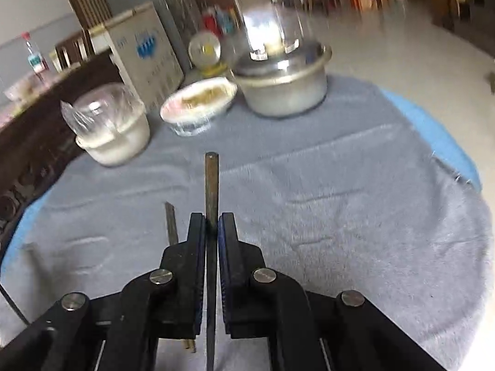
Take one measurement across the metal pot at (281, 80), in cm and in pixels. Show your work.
Real size ≈ 14.1 cm
Edge pixels: (278, 44), (292, 115)
Size in pixels = √((292 − 278)² + (115 − 44)²) = 72 px
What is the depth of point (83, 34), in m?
1.359
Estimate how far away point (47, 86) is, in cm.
84.7
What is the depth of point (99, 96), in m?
0.592
